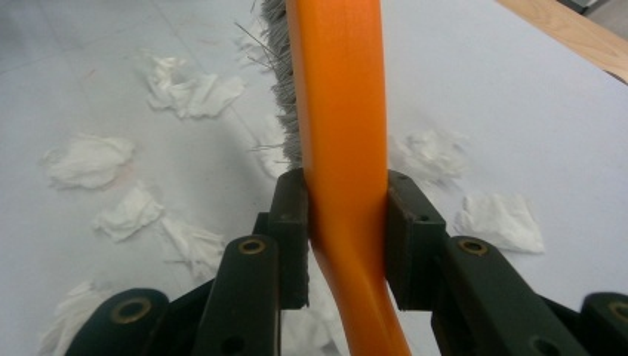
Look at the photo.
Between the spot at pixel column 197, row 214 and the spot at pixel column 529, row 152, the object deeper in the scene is the spot at pixel column 529, row 152.
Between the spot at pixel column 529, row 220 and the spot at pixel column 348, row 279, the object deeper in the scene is the spot at pixel column 529, row 220.
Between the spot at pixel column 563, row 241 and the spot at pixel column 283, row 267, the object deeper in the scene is the spot at pixel column 563, row 241.
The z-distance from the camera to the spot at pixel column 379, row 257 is 91 mm.
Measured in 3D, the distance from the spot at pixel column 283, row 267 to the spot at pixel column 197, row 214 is 150 mm.
